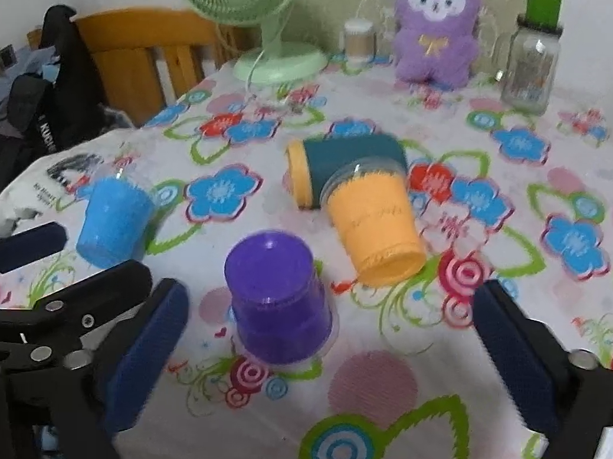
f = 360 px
Which half of a non-mirrored copy of this photo contains the blue cup @ (120, 210), right or left? -> left
Were the wrist camera rolled upside down about its lens axis, would the orange cup @ (366, 202) show up to the right or left of the blue cup @ (120, 210)? -> left
A horizontal line sweeps down the photo from the top edge. Which of the purple cup @ (281, 306) or the orange cup @ (366, 202) does it touch first? -> the orange cup
Cropping away the lower part of the picture bit by bit, which of the purple cup @ (281, 306) or the orange cup @ (366, 202) is the last to remain? -> the orange cup
In 'the blue cup @ (120, 210) is ___ the camera than the purple cup @ (281, 306)', which phrase, farther from or closer to, would make the sentence wrong? -> closer to
